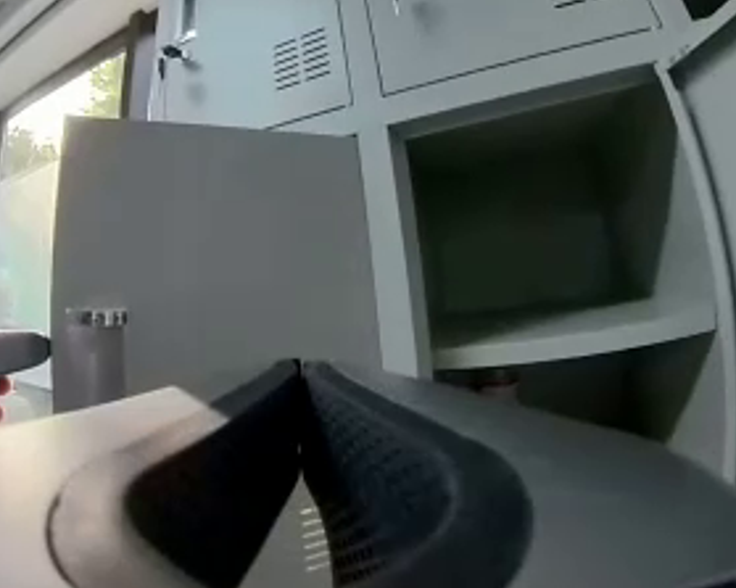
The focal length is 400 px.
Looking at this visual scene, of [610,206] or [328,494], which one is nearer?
[328,494]

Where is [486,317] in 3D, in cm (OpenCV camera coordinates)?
(17.0, 3.7, 59.1)

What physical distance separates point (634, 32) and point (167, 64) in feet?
1.79

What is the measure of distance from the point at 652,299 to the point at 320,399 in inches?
20.49

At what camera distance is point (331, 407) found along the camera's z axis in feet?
0.35

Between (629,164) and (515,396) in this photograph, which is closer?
(629,164)

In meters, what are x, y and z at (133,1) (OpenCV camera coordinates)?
(-1.086, -1.313, 1.295)

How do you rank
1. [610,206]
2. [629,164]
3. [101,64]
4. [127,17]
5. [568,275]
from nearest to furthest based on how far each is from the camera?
[629,164] < [610,206] < [568,275] < [127,17] < [101,64]

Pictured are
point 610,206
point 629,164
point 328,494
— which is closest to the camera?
point 328,494

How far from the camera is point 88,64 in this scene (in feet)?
5.24

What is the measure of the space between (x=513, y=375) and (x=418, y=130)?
1.510 ft

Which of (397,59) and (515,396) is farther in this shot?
(515,396)

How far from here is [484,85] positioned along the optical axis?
1.023 feet

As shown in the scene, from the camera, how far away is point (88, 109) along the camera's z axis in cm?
162.3

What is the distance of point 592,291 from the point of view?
648 millimetres

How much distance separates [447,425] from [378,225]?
0.28 metres

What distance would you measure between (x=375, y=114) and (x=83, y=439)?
1.131 feet

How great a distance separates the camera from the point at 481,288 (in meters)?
0.70

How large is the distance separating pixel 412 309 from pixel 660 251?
312 millimetres

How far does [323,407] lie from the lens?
110 millimetres

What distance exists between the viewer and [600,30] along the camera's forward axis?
27.5cm

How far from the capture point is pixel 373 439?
0.301ft

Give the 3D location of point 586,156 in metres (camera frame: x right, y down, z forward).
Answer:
(0.379, -0.209, 0.622)
